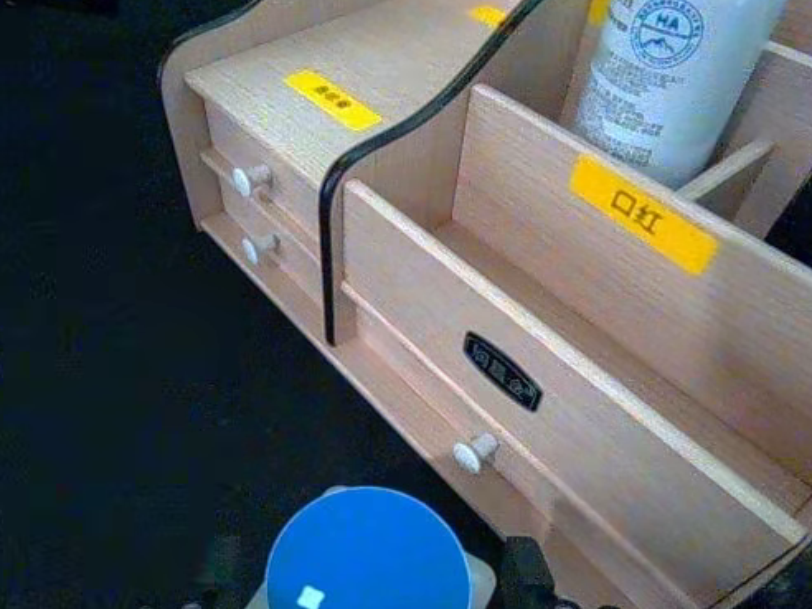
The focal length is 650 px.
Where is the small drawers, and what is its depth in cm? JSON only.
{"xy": [479, 453], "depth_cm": 22.5}
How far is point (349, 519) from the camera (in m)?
0.18
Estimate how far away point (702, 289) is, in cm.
19.0
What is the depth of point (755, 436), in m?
0.20
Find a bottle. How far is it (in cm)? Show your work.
Pixel: (685, 55)
Opposite edges: (608, 8), (749, 77)
Span in pixels = sqrt((749 - 608)**2 + (77 - 8)**2) = 157 px
True span ~ 4.5 cm
Depth = focal length * true span / span in pixels = 650 * 4.5 / 157 = 18.6 cm
